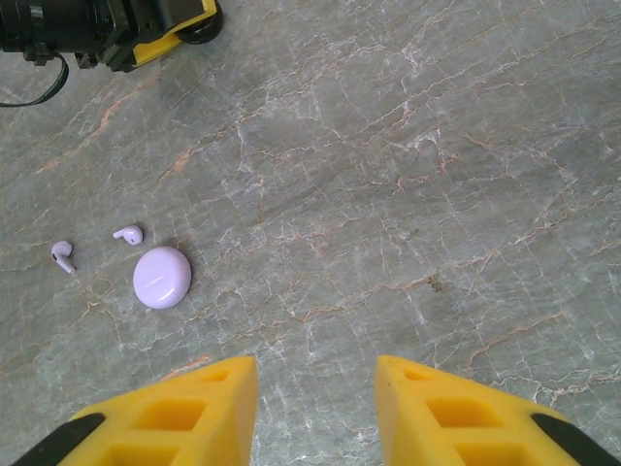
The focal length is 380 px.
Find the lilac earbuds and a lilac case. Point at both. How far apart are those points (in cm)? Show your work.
Lilac earbuds: pixel (129, 234), depth ≈ 32.5 cm
Lilac case: pixel (162, 277), depth ≈ 29.3 cm
Difference across the image ≈ 5.3 cm
Depth difference = 32.5 − 29.3 = 3.2 cm
Distance = √(difference across the image² + depth difference²) = √(5.3² + 3.2²) = 6.2 cm
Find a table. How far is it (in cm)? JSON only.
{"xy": [437, 146], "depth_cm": 26.2}
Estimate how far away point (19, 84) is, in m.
0.44
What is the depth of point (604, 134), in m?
0.23
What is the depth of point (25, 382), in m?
0.35
